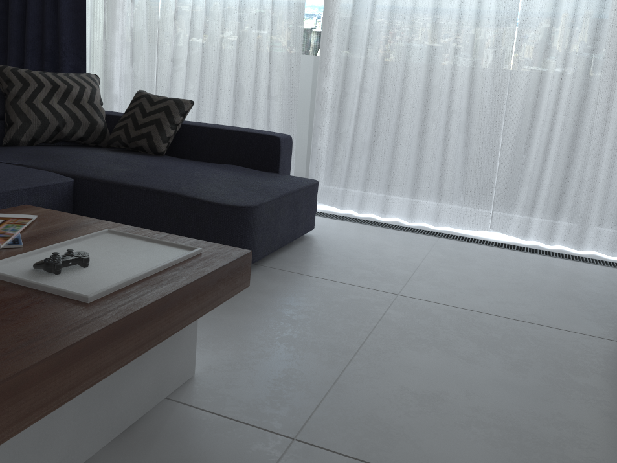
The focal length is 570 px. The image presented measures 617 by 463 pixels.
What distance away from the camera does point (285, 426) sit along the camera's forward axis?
1.39 metres

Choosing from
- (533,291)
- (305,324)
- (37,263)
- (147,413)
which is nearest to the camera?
(37,263)

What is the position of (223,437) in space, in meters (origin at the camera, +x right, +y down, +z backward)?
(-0.19, 0.46, -1.33)

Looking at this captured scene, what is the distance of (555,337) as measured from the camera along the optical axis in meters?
2.02

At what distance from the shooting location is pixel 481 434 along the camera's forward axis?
143 cm

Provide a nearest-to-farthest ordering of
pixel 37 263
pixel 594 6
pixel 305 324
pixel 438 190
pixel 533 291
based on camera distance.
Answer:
pixel 37 263
pixel 305 324
pixel 533 291
pixel 594 6
pixel 438 190

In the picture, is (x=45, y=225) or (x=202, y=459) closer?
(x=202, y=459)

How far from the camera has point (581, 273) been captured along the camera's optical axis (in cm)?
280

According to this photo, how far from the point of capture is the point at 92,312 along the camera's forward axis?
1088mm

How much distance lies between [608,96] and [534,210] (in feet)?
2.36

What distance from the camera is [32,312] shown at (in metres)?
1.07

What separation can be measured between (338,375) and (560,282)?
1.48 metres

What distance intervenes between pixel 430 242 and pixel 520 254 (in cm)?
47

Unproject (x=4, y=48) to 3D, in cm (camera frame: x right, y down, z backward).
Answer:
(-240, -145, -443)

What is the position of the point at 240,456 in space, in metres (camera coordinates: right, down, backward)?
(-0.14, 0.48, -1.27)

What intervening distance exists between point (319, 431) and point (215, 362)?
0.41 metres

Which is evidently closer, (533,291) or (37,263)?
(37,263)

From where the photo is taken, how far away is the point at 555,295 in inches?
96.7

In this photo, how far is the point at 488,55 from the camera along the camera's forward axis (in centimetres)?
317

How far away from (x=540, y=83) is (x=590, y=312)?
4.42 feet

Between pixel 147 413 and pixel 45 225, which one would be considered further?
pixel 45 225

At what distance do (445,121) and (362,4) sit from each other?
2.84 feet

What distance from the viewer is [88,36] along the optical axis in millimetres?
4204
